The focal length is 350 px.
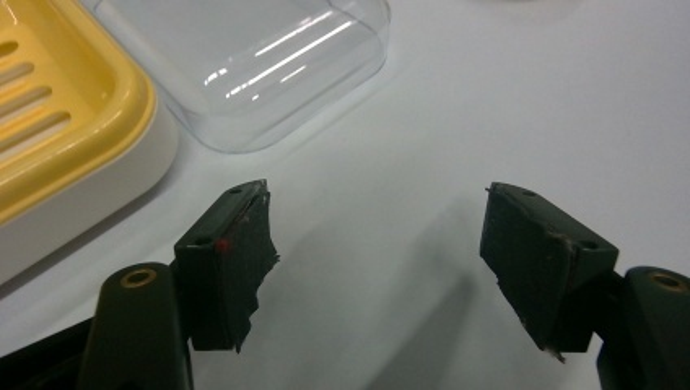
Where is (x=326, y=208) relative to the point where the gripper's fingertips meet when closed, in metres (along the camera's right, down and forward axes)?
(-0.016, -0.003, 0.010)

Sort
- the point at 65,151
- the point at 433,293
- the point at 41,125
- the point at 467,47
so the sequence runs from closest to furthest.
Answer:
1. the point at 65,151
2. the point at 433,293
3. the point at 41,125
4. the point at 467,47

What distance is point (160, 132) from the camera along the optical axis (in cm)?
10.9

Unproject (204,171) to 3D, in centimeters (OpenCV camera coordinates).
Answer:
(-5.2, -0.9, 13.0)

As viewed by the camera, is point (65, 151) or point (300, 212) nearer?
point (65, 151)

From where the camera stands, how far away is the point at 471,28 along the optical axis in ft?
0.555

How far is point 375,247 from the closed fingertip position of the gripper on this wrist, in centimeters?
1.0

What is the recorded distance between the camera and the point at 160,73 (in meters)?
0.152

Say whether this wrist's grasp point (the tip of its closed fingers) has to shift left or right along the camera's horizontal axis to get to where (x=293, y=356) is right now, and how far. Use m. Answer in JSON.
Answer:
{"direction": "left", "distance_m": 0.024}

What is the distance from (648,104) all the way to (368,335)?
5.94 inches

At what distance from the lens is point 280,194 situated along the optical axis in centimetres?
12.6

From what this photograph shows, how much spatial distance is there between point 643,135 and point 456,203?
0.085m

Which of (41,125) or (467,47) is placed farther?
(467,47)

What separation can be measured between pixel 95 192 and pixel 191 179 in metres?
0.032

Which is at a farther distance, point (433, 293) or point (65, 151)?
point (433, 293)

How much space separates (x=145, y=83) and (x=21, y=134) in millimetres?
71

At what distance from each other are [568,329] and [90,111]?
166 millimetres

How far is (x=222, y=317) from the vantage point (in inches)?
2.67

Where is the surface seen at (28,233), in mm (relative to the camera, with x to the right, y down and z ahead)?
(-86, 10, 96)

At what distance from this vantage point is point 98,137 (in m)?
0.092

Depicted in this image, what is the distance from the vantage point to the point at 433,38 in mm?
166

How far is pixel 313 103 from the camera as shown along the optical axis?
0.477ft

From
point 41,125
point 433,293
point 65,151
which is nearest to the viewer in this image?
point 65,151

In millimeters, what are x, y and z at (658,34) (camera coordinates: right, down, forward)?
(150, -77, 169)

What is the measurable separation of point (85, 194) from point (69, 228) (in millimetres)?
14

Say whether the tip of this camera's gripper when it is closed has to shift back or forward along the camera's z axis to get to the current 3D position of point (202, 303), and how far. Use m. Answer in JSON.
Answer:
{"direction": "back", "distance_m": 0.046}

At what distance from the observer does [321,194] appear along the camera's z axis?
0.412 ft
